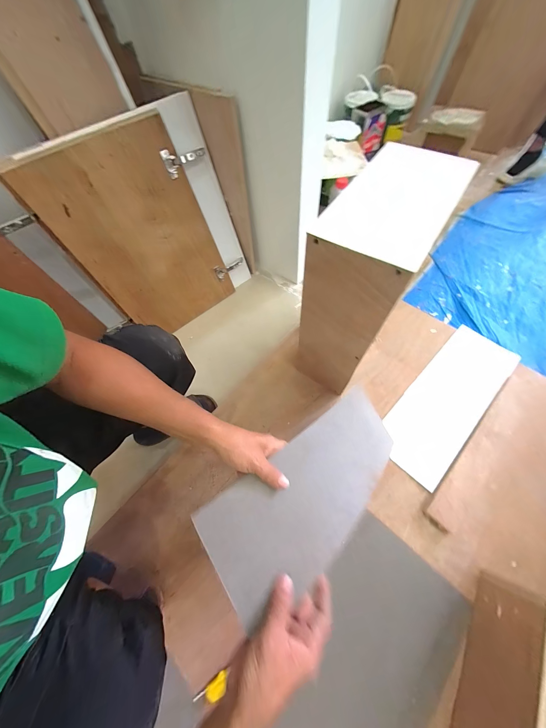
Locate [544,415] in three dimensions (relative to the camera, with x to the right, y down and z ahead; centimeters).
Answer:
(69.2, 13.2, 60.5)

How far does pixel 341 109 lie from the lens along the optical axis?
1.143 metres

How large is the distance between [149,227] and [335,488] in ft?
2.723

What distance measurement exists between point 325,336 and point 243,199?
0.686 metres

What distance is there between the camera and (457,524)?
1.715 feet

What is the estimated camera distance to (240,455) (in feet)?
1.005

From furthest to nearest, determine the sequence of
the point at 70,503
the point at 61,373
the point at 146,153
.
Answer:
1. the point at 146,153
2. the point at 61,373
3. the point at 70,503

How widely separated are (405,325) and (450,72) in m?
1.448

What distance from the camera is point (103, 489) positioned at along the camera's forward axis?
27.62 inches

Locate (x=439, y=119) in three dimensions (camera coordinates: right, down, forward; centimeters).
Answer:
(70.4, -103.3, 100.3)

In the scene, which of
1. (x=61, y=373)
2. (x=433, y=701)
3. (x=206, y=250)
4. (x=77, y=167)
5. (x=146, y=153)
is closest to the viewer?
(x=61, y=373)

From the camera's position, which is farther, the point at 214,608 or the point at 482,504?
the point at 482,504

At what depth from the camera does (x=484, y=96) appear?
45.31 inches

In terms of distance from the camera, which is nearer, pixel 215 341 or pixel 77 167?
pixel 77 167

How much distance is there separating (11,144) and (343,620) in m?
1.277

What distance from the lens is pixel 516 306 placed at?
0.855 metres

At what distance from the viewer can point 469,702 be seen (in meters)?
0.405

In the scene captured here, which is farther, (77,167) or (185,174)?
(185,174)

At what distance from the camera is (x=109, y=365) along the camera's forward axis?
306 mm

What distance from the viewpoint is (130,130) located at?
0.567 meters

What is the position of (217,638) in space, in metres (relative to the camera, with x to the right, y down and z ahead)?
(-0.110, 0.542, 0.468)

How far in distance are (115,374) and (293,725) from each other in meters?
0.706

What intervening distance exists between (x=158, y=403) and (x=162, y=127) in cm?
72.5
